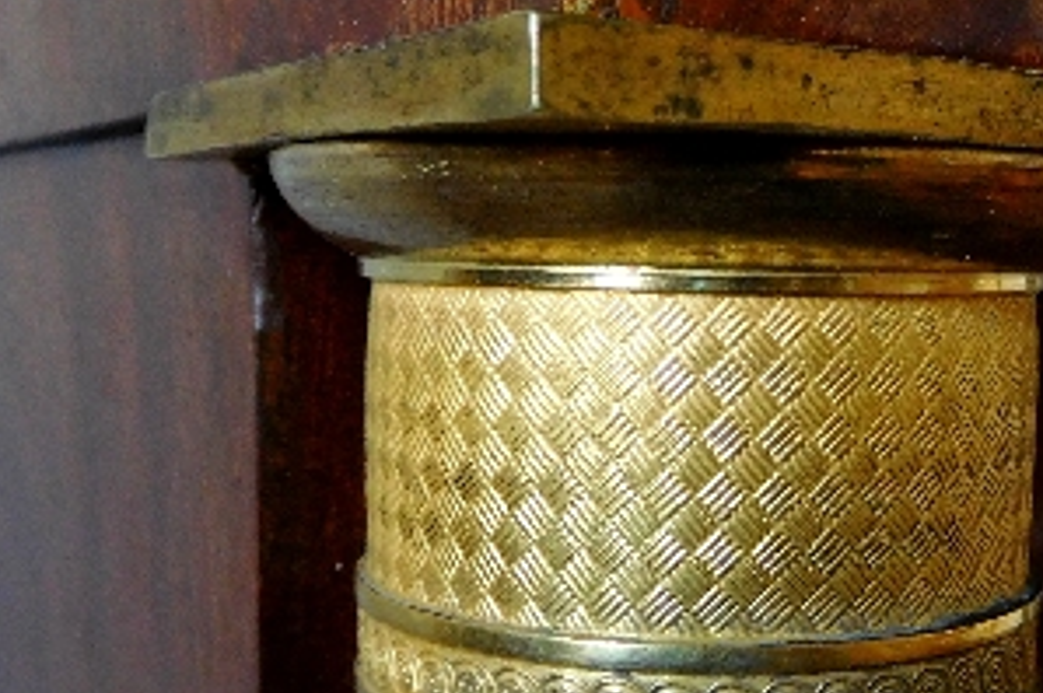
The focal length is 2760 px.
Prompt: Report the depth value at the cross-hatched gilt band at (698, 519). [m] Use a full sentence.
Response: The range from the camera to the cross-hatched gilt band at (698, 519) is 0.249m.

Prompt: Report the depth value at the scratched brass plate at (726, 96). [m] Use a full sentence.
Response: The range from the camera to the scratched brass plate at (726, 96) is 0.231m.

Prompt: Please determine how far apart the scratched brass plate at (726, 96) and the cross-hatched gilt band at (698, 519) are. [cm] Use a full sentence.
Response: The distance of the scratched brass plate at (726, 96) from the cross-hatched gilt band at (698, 519) is about 4.1cm.

